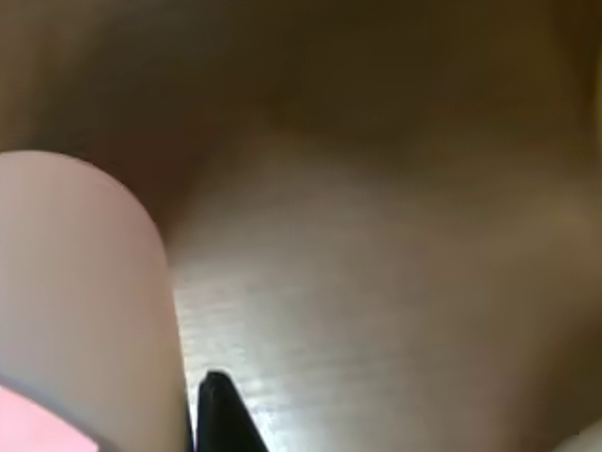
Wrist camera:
The spot at column 295, row 192 is at a depth of 16.3 centimeters.
The camera's distance to the spot at column 316, row 181 comes out to 16.3 centimeters.
The spot at column 439, row 405 lies at roughly 17.3 centimeters from the camera.
The segment joining the spot at column 439, row 405 and the spot at column 540, row 339 has a length of 3.0 centimeters.
The estimated depth of the spot at column 502, row 18 from the camera is 15.5 centimeters.
